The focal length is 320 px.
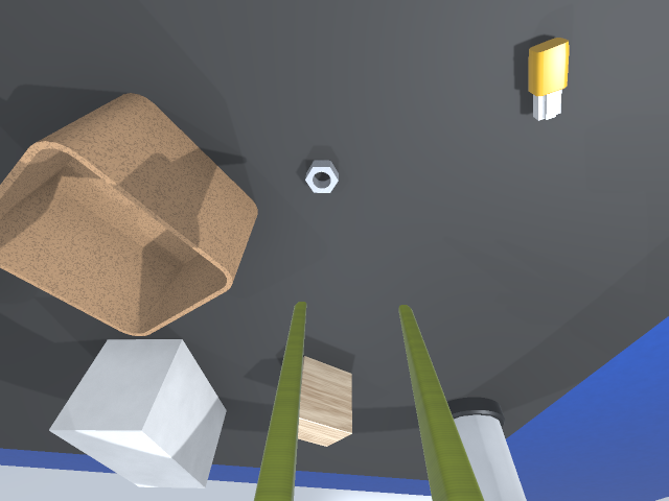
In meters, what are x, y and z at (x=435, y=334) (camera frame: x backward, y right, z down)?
(-0.342, 0.107, 0.089)

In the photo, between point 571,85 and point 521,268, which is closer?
point 571,85

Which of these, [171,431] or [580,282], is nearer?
[580,282]

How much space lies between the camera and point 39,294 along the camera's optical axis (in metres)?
0.32

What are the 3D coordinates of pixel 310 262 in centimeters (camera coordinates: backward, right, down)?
(-27.8, -2.0, 1.0)

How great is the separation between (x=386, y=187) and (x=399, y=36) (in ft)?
0.30

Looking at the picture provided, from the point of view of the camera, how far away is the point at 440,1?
0.525ft

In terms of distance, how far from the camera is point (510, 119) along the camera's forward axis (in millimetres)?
196

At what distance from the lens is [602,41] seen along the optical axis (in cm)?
16.9

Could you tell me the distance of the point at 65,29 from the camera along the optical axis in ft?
0.56

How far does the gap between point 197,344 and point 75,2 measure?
1.020ft

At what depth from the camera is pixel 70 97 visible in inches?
7.66

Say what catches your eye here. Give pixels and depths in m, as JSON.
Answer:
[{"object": "nut", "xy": [320, 184], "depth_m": 0.223}, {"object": "bin", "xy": [111, 234], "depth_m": 0.250}, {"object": "box", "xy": [145, 413], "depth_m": 0.298}, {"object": "block", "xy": [324, 403], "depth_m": 0.351}, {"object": "plug", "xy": [548, 76], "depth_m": 0.168}]

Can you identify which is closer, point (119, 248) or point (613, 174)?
point (613, 174)

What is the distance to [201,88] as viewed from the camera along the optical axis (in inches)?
7.45

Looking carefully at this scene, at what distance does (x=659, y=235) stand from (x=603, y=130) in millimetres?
117

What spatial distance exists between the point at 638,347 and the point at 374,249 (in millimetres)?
2317

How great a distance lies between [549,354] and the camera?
14.18 inches
